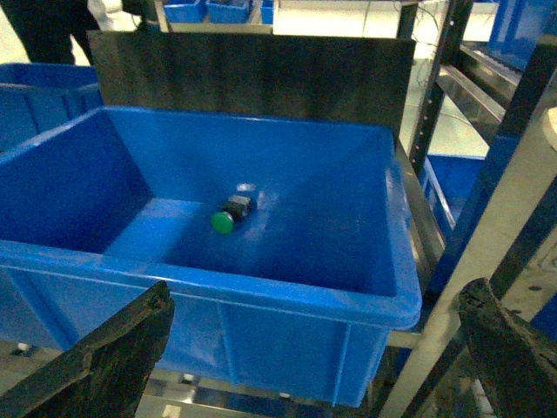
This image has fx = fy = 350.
What distance separates the spot at x=455, y=37 from the camera? -> 791 mm from the camera.
What distance separates the spot at x=541, y=76 from the camera? -> 229 mm from the camera.
What distance separates the blue bin at x=262, y=300 from the camera? -> 240 mm from the camera.
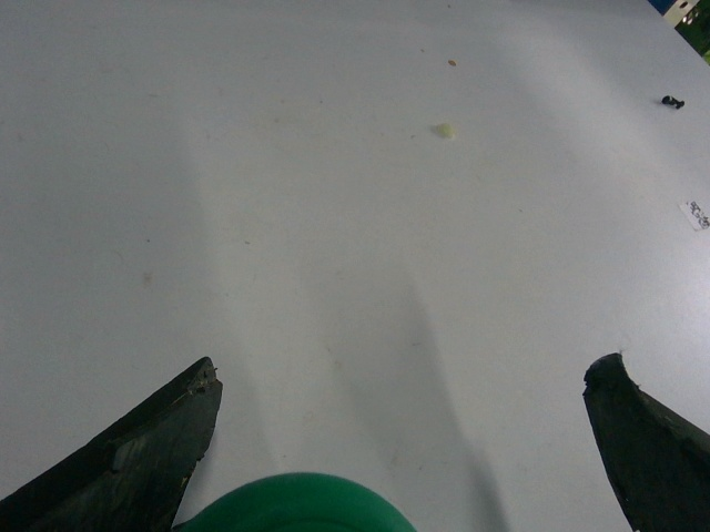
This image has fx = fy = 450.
What distance separates the black screw at x=672, y=101 from the camera? -> 301 mm from the camera.
What distance separates the spot at x=291, y=89 from the camera? -> 198 mm from the camera.
What distance separates the spot at x=527, y=360 from the camera? -> 161 mm from the camera.
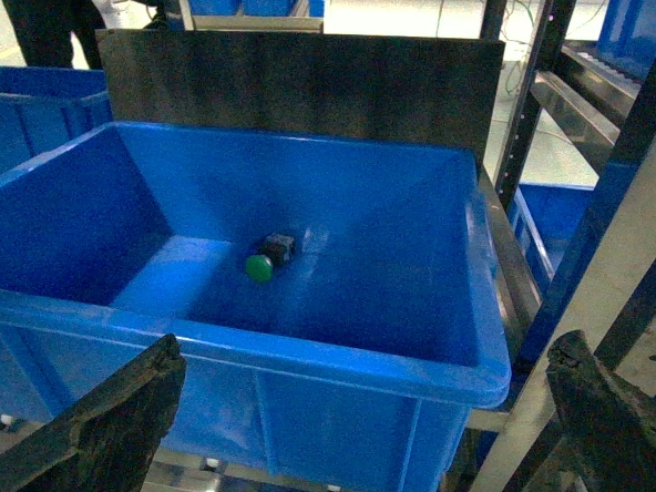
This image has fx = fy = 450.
What distance separates the green button at x=260, y=265 from the camera? -> 544 mm from the camera.
What distance separates the spot at x=146, y=328 from the camera? -> 264 mm from the camera.
What distance separates the spot at x=286, y=41 from the camera? -> 497 mm from the camera.
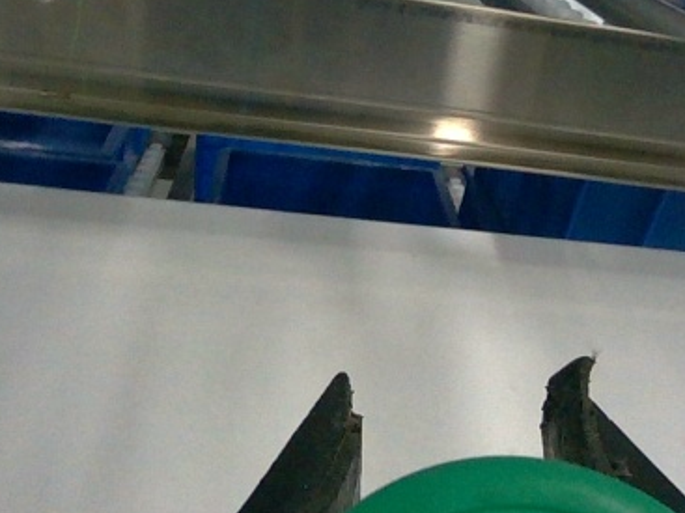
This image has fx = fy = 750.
What distance separates the spot at x=394, y=27 from the camera? -> 416 mm from the camera.
What distance separates the spot at x=245, y=342 from the camera? -> 440 mm from the camera.
What distance separates the spot at x=557, y=13 from the camera? -> 594 mm from the camera.
